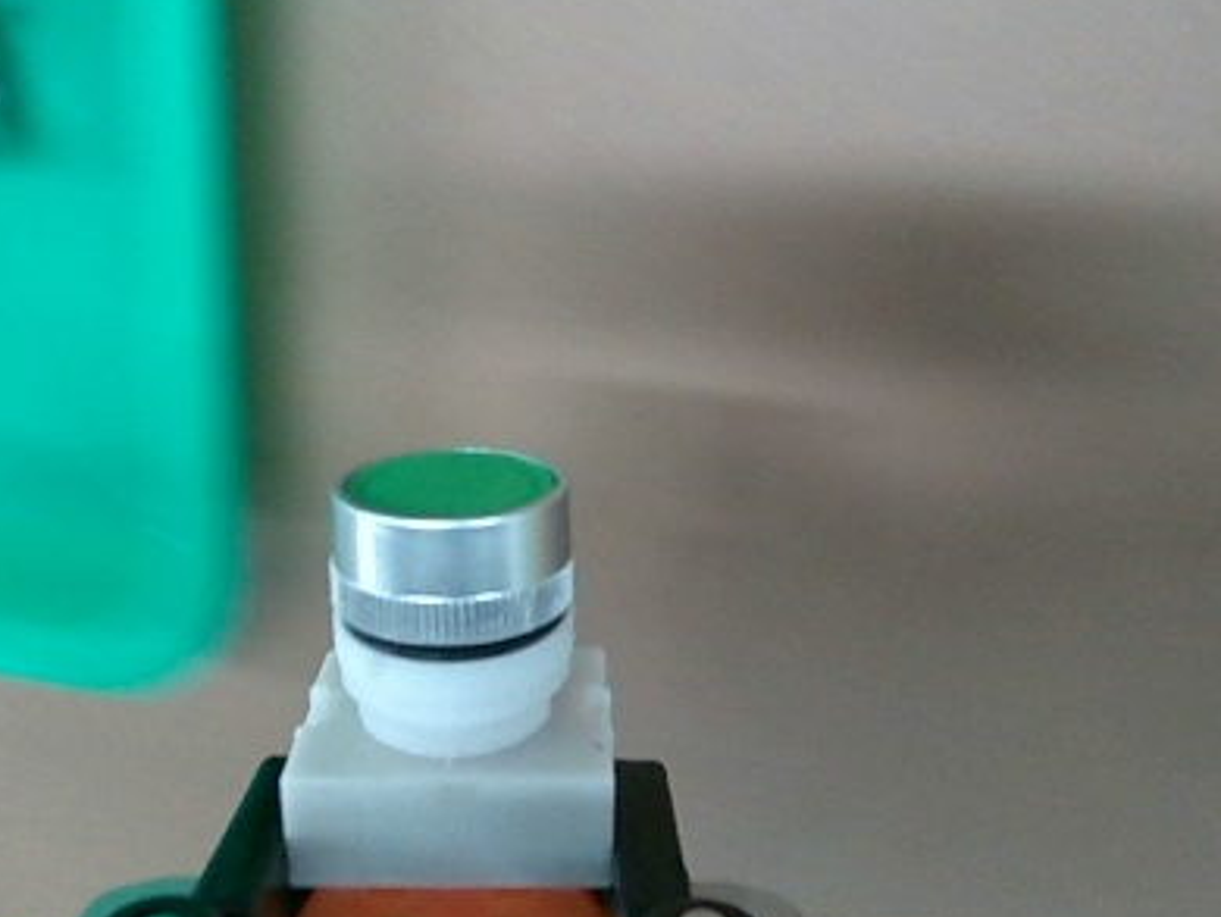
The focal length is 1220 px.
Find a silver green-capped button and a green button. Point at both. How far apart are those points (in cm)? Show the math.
Silver green-capped button: pixel (452, 558), depth ≈ 13.2 cm
Green button: pixel (433, 483), depth ≈ 14.4 cm
Offset in the image plane ≈ 0.8 cm
Depth offset = 14.4 - 13.2 = 1.2 cm
Straight-line distance = √(offset in the image plane² + depth offset²) = √(0.8² + 1.2²) = 1.4 cm
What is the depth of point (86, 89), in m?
0.256
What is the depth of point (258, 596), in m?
0.294
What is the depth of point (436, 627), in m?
0.133
